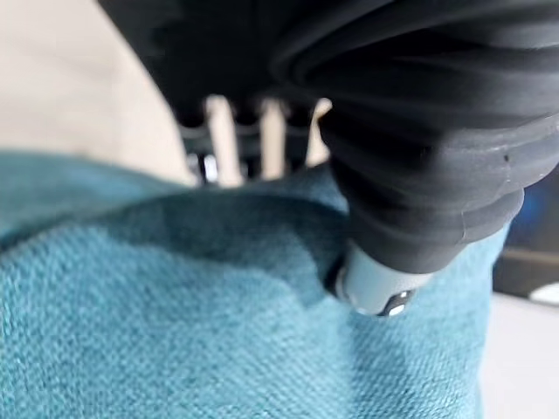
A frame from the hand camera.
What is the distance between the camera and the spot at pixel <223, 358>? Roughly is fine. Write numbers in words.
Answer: Eighty-four millimetres
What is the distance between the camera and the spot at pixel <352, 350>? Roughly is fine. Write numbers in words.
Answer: Ninety-five millimetres
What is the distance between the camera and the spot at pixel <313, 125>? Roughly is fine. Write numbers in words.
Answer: One hundred eighteen millimetres
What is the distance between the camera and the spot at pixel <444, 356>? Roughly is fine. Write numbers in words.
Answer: Ninety-nine millimetres
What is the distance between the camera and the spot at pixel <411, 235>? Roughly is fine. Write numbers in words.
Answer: Sixty-three millimetres
